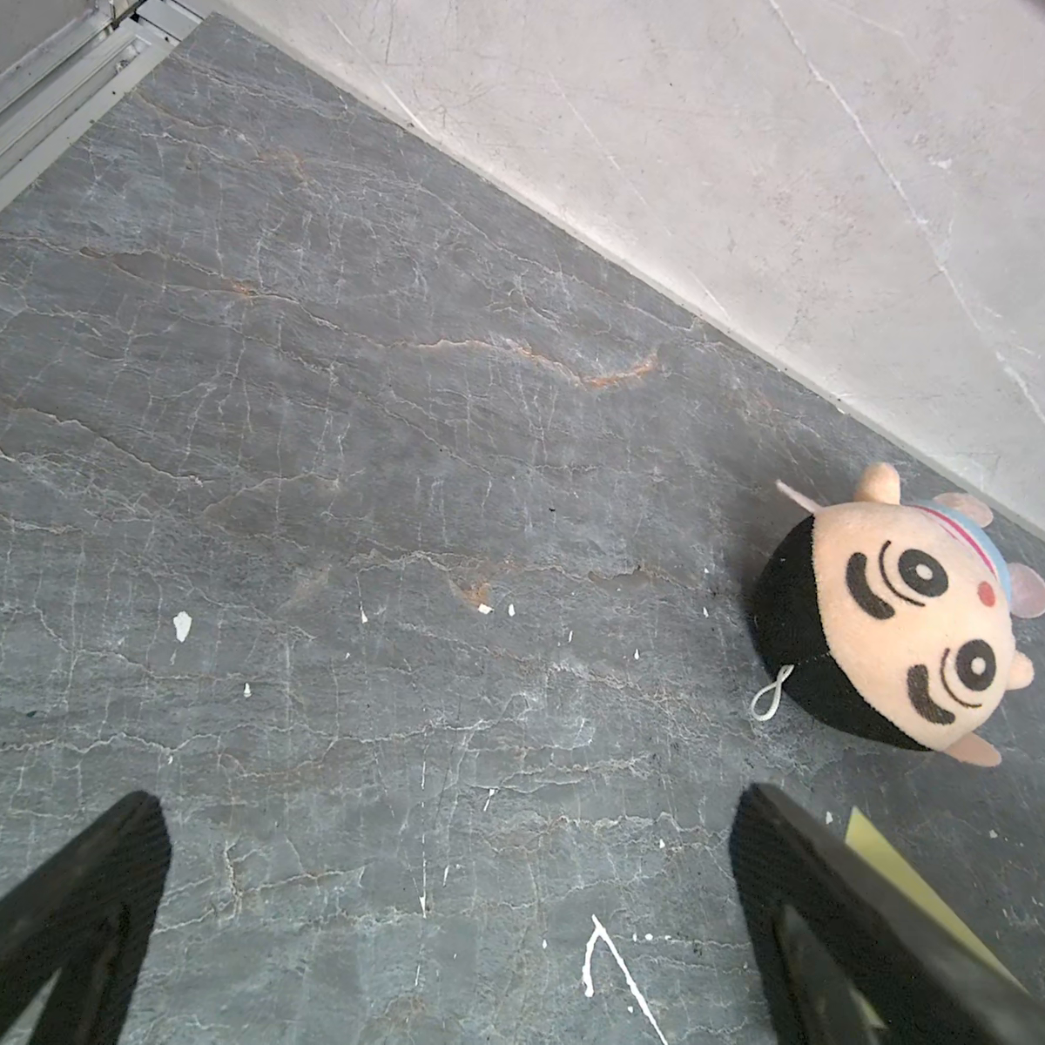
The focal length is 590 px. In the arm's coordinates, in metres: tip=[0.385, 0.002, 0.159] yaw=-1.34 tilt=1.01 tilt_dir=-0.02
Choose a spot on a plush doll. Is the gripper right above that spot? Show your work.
Plush doll: at (885, 623)
Going straight down, the gripper lands at: (296, 835)
Gap right in the image ≈ 0.248 m
Gap up in the image ≈ 0.078 m
Image right, in the arm's axes = (cos(yaw), sin(yaw)) = (cos(-1.34), sin(-1.34)) = (0.229, -0.973)
Image up, in the arm's axes = (-sin(yaw), cos(yaw)) = (0.973, 0.229)
Move = gap right * image right + gap up * image up = 0.248 * (0.229, -0.973) + 0.078 * (0.973, 0.229) = (0.133, -0.223) m
New position = tip + move = (0.385, 0.002) + (0.133, -0.223) = (0.518, -0.221) m
Length of the move = sqrt(0.133^2 + (-0.223)^2) = 0.260 m
Lined up (within 0.02 m)? 0.260 >= 0.02, so no
